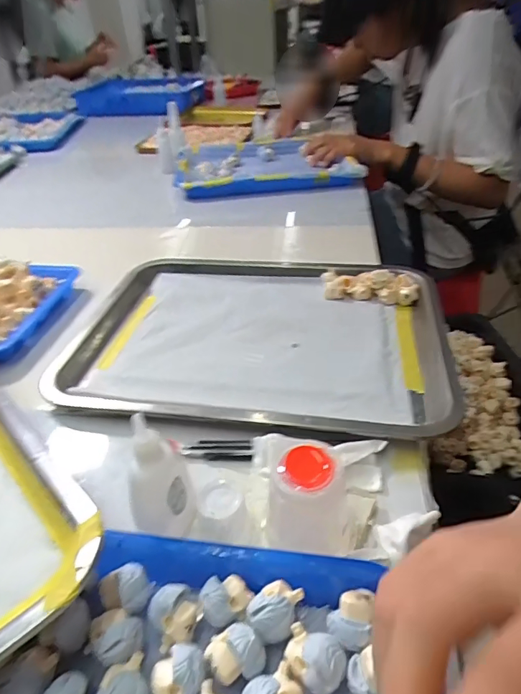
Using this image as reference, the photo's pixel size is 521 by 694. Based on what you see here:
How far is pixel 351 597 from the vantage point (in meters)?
0.228

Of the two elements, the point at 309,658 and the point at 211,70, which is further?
the point at 211,70

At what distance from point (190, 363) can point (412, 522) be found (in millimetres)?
242

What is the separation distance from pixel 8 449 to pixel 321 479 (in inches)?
8.49

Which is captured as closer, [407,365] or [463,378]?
[407,365]

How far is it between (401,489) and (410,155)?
759mm

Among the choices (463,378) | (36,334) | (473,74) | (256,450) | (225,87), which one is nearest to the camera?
(256,450)

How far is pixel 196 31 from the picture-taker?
1.840m

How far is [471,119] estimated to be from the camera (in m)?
0.789

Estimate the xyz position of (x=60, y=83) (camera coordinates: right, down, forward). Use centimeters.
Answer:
(-66.0, -87.1, 150.5)

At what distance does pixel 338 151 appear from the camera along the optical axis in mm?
853

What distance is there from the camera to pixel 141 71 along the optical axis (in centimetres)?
161.9

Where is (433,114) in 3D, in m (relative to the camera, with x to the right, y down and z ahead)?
(0.330, -0.444, 0.869)

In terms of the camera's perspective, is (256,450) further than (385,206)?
No

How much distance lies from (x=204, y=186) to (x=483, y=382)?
54.2 centimetres

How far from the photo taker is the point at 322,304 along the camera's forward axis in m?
0.500

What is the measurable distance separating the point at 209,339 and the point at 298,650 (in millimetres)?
295

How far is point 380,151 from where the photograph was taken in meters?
0.872

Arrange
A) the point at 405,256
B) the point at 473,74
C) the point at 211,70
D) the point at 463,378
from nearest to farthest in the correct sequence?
1. the point at 463,378
2. the point at 473,74
3. the point at 405,256
4. the point at 211,70

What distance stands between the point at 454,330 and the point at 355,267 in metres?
0.298

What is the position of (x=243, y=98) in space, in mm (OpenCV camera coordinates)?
(-50, -737, 1352)

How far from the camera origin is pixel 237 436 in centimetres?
34.7

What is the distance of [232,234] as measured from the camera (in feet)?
2.261
